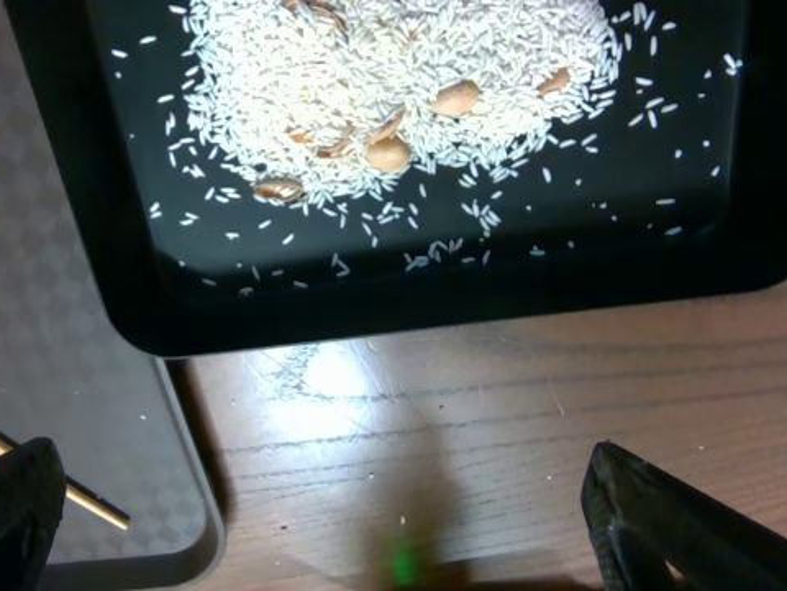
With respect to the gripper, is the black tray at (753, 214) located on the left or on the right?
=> With respect to the fingers, the black tray at (753, 214) is located on the right.
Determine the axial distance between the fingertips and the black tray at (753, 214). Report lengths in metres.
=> Depth-wise, along the approach, the black tray at (753, 214) lies in front of the fingers by 0.132 metres.
